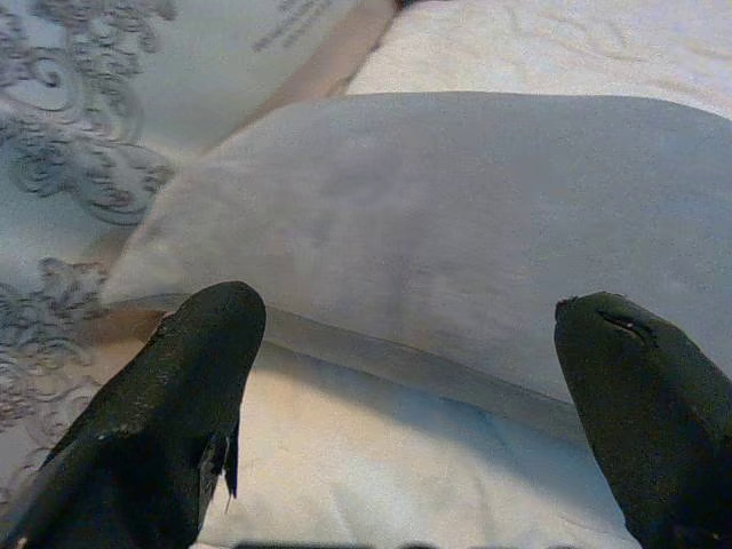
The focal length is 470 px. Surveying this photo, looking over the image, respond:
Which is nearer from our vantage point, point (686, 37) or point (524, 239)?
point (524, 239)

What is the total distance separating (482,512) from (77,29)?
1.529 ft

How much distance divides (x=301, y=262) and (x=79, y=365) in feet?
0.711

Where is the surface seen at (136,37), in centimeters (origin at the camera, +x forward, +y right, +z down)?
(41.8, -21.0, -21.6)

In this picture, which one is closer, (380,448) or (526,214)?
(526,214)

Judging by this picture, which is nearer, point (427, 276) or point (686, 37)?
point (427, 276)

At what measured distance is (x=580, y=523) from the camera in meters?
0.264

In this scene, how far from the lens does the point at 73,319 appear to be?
0.351 metres

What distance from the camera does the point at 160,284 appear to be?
0.977 feet

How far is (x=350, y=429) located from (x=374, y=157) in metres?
0.181

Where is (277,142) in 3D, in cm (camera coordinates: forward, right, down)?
(28.3, -5.6, -8.1)

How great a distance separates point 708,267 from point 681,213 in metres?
0.028

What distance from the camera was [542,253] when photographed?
0.672 ft

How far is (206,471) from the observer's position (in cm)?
7.4

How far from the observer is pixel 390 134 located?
260 mm

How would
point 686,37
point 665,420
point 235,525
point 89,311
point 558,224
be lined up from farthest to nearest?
point 686,37 → point 89,311 → point 235,525 → point 558,224 → point 665,420

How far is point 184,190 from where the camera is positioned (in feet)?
0.964

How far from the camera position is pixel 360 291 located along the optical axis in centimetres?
23.9

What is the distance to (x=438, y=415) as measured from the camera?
308 mm

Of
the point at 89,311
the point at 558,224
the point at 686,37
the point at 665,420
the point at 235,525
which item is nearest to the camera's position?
the point at 665,420

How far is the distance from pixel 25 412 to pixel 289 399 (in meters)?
0.167

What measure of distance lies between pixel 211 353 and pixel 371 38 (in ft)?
2.875

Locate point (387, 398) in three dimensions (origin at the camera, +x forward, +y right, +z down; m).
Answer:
(0.319, 0.013, 0.085)
